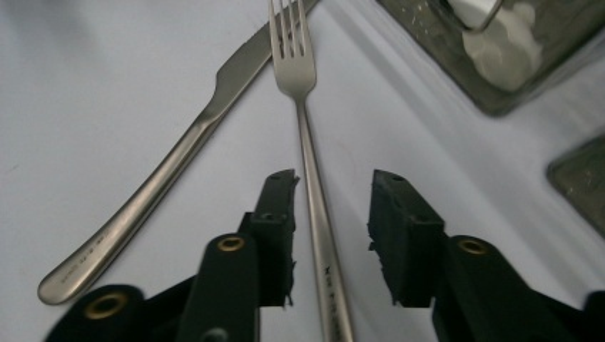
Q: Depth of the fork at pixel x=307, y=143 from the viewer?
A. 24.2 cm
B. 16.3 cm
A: B
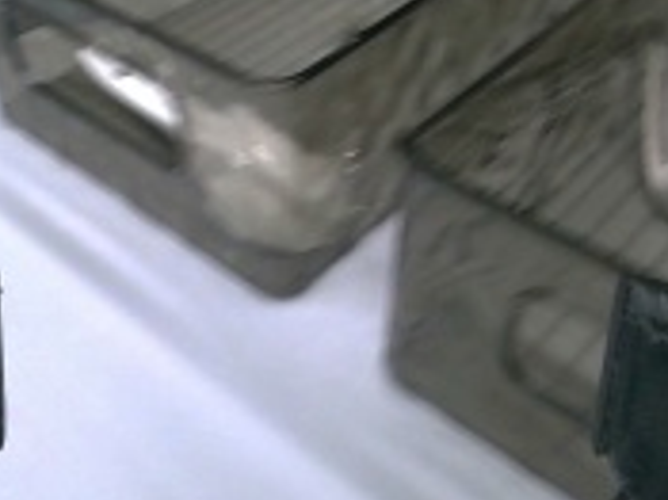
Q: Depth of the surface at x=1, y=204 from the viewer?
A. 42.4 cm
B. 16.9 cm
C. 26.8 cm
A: C
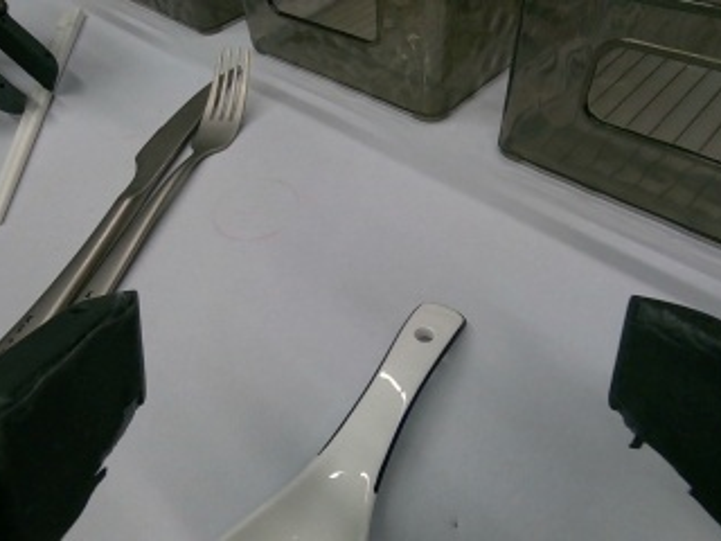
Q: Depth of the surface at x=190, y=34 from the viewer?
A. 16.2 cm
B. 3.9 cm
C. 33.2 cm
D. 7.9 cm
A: C
